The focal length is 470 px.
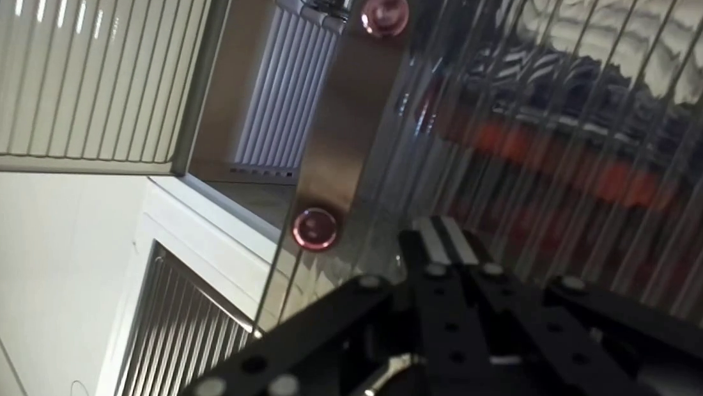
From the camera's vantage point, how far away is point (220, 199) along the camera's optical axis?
0.37 metres

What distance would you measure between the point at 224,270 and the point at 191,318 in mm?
63

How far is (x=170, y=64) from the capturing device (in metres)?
0.36

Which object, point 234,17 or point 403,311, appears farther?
point 234,17

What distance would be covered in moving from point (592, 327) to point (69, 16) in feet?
1.08

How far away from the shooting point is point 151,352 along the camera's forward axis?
419 millimetres

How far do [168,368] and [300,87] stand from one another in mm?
318

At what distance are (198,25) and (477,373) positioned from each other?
0.36 meters

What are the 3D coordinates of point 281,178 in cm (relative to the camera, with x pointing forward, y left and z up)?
(55.5, 8.3, 2.3)

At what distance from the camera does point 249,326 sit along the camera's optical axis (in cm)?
33.6

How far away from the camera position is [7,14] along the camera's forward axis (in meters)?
0.27

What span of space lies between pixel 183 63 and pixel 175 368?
0.25 meters

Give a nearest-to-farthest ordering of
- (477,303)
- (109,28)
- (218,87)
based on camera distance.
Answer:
(477,303), (109,28), (218,87)

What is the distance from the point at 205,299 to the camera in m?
0.37

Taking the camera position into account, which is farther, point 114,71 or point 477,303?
point 114,71

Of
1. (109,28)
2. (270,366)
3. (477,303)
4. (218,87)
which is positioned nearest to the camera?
(270,366)

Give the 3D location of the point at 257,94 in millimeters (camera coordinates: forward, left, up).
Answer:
(487, 97, 108)

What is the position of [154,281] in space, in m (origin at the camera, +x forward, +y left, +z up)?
(0.412, 0.173, -0.073)

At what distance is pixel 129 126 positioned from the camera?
0.35 meters

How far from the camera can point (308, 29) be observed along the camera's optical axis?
504mm

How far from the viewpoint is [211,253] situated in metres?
0.36

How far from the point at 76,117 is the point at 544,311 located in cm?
32.3

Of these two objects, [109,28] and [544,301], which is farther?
[109,28]
